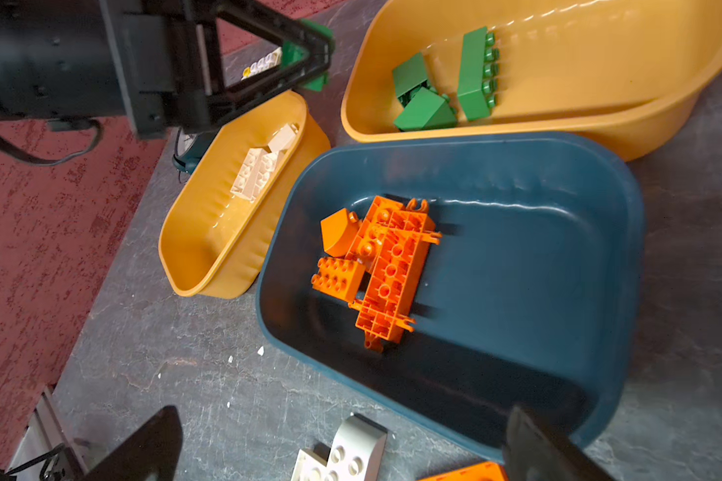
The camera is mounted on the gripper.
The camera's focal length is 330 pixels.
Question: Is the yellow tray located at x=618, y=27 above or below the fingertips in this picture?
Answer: above

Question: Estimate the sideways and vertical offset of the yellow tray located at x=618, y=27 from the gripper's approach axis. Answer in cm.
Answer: right 20.7 centimeters, then up 11.0 centimeters

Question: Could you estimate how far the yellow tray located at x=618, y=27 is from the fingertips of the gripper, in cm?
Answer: 32.5 centimeters

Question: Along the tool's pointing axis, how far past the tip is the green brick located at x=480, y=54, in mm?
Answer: 247 millimeters

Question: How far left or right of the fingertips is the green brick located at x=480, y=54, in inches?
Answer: right 4.5 inches

